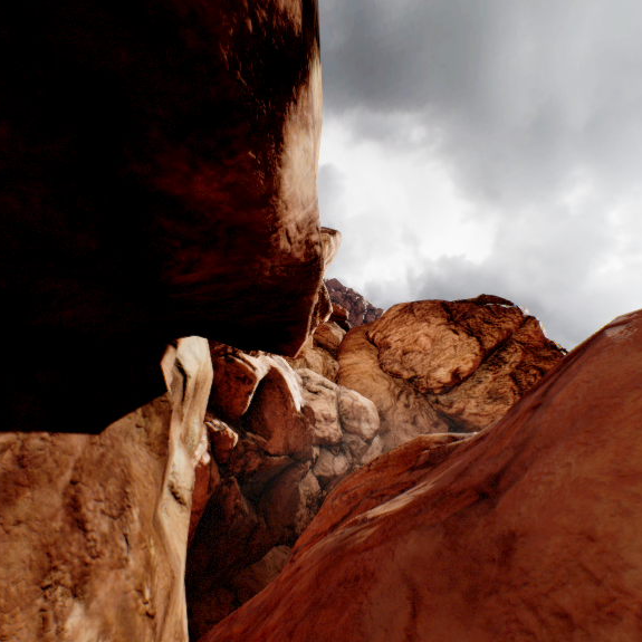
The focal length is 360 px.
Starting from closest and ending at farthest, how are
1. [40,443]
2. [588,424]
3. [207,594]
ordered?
1. [40,443]
2. [588,424]
3. [207,594]

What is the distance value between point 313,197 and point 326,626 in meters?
3.47

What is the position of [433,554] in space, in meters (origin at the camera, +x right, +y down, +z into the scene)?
(0.99, 2.04, 3.17)

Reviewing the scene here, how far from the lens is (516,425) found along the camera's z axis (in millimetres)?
4807

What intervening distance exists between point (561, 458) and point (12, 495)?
406 centimetres

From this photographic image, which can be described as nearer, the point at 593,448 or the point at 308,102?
the point at 308,102

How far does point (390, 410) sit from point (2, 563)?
131 ft

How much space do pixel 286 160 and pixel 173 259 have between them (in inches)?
33.8

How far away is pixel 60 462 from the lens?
9.04ft

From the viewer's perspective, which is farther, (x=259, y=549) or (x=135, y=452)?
(x=259, y=549)

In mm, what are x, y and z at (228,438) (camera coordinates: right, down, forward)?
(-4692, 5934, 18396)

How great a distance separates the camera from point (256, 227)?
79.4 inches

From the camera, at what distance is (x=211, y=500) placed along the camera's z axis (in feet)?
58.4

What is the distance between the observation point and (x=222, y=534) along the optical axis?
61.8 ft

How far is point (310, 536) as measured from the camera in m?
9.22

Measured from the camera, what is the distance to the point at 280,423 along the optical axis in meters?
20.7

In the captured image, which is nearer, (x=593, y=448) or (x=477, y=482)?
(x=593, y=448)

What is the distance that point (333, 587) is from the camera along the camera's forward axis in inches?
145

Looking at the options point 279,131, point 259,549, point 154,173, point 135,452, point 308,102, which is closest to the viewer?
point 154,173

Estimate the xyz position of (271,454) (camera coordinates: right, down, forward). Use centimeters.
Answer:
(-269, 735, 1990)

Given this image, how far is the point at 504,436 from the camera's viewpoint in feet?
16.3

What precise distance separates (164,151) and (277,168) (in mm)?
596

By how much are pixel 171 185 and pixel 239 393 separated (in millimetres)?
18772
